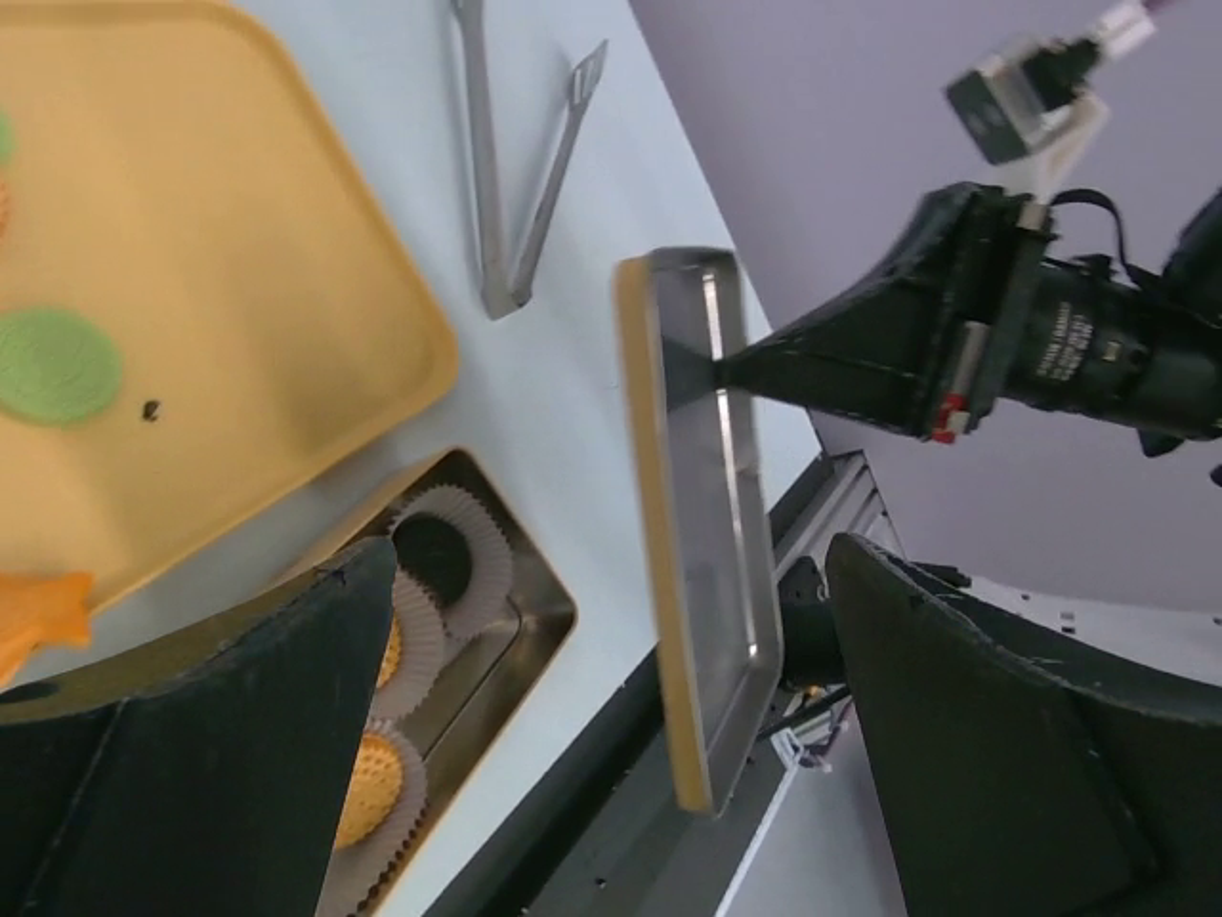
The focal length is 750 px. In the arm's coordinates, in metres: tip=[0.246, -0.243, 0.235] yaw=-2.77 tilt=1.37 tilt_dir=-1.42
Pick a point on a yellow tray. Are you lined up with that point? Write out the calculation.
Yellow tray: at (193, 209)
Spot straight below the gripper: (195, 662)
Gap right in the image: about -0.042 m
Gap up in the image: about 0.196 m
Image right, in the arm's axes = (cos(yaw), sin(yaw)) = (cos(-2.77), sin(-2.77)) = (-0.932, -0.363)
Image up, in the arm's axes = (-sin(yaw), cos(yaw)) = (0.363, -0.932)
Move = gap right * image right + gap up * image up = -0.042 * (-0.932, -0.363) + 0.196 * (0.363, -0.932) = (0.110, -0.167) m
Target = tip + move = (0.246, -0.243) + (0.110, -0.167) = (0.356, -0.410) m
Length of the move = sqrt(0.110^2 + (-0.167)^2) = 0.200 m
Lined up (within 0.02 m)? 0.200 >= 0.02, so no
